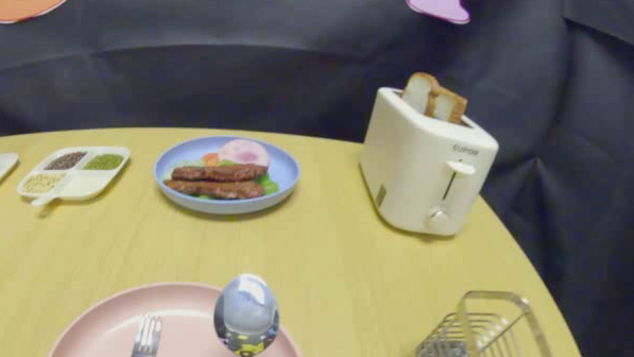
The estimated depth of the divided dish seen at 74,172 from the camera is 41.5 centimeters.
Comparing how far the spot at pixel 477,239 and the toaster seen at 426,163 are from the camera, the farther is the spot at pixel 477,239.
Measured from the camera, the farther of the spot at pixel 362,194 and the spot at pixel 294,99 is the spot at pixel 294,99.
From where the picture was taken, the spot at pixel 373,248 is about 41.4 centimeters away.
